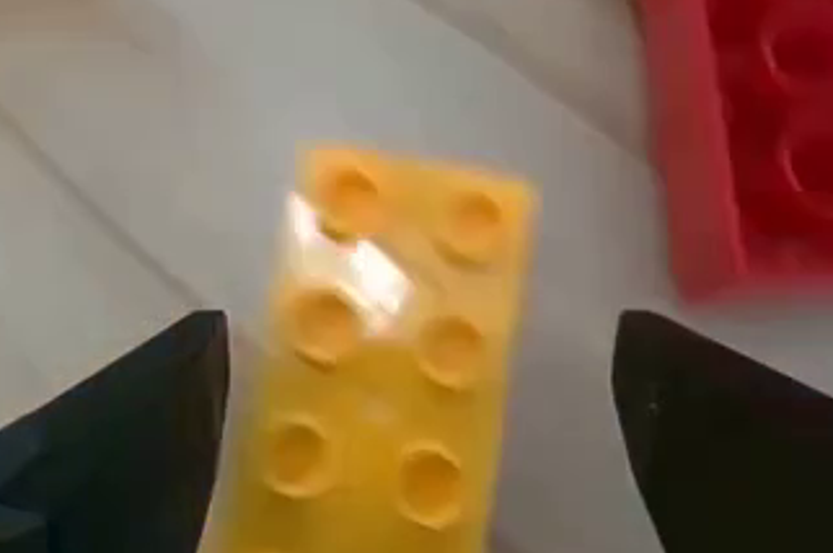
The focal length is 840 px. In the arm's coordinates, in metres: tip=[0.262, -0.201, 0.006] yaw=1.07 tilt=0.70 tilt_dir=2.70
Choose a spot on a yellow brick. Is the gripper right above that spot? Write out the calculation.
Yellow brick: pixel (376, 414)
Going straight down, the gripper lands at: (429, 351)
Gap right in the image ≈ -0.007 m
Gap up in the image ≈ -0.008 m
Image right, in the arm's axes = (cos(yaw), sin(yaw)) = (cos(1.07), sin(1.07)) = (0.480, 0.877)
Image up, in the arm's axes = (-sin(yaw), cos(yaw)) = (-0.877, 0.480)
Move = gap right × image right + gap up × image up = -0.007 × (0.480, 0.877) + (-0.008) × (-0.877, 0.480) = (0.004, -0.010) m
New position = tip + move = (0.262, -0.201) + (0.004, -0.010) = (0.266, -0.211) m
Length of the move = √(0.004² + (-0.010)²) = 0.011 m
Lined up (within 0.02 m)? 0.011 < 0.02, so yes
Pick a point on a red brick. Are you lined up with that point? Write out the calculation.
Red brick: pixel (803, 76)
Going straight down, the gripper lands at: (429, 351)
Gap right in the image ≈ 0.051 m
Gap up in the image ≈ 0.035 m
Image right, in the arm's axes = (cos(yaw), sin(yaw)) = (cos(1.07), sin(1.07)) = (0.480, 0.877)
Image up, in the arm's axes = (-sin(yaw), cos(yaw)) = (-0.877, 0.480)
Move = gap right × image right + gap up × image up = 0.051 × (0.480, 0.877) + 0.035 × (-0.877, 0.480) = (-0.006, 0.062) m
New position = tip + move = (0.262, -0.201) + (-0.006, 0.062) = (0.256, -0.139) m
Length of the move = √((-0.006)² + 0.062²) = 0.062 m
Lined up (within 0.02 m)? 0.062 ≥ 0.02, so no
